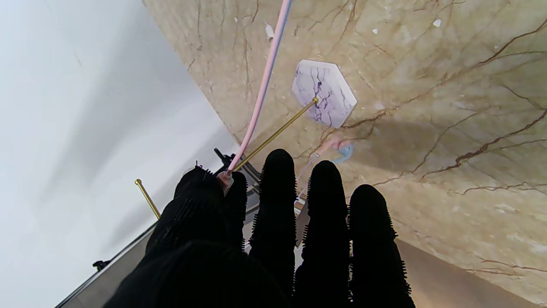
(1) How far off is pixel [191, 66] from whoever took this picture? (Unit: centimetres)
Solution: 62.7 cm, roughly.
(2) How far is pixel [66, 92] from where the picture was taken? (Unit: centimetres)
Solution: Depth: 114.9 cm.
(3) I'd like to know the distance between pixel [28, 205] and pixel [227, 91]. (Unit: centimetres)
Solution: They're about 133.0 cm apart.
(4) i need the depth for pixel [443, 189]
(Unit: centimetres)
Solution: Depth: 27.2 cm.
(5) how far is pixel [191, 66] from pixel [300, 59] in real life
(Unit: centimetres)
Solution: I'd say 42.2 cm.
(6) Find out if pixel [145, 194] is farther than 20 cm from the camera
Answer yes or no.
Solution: Yes.
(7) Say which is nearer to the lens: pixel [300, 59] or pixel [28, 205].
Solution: That's pixel [300, 59].
